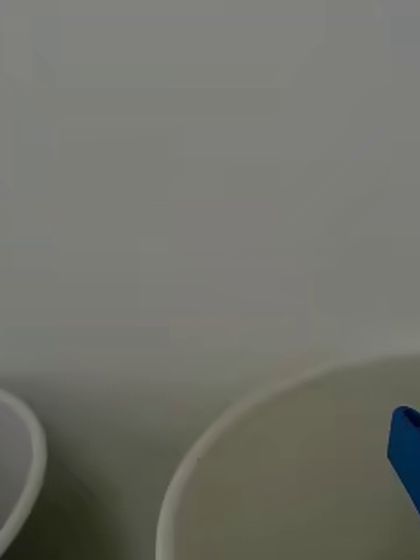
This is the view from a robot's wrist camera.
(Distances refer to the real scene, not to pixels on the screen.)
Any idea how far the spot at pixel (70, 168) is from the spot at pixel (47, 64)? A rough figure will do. 5 centimeters
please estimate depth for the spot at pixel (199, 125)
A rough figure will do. 29 centimeters
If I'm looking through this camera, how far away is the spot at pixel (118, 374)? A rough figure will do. 35 centimeters
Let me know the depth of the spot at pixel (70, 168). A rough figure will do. 30 centimeters
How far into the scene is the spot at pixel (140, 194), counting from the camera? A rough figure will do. 30 centimeters
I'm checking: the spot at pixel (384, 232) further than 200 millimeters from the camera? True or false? true
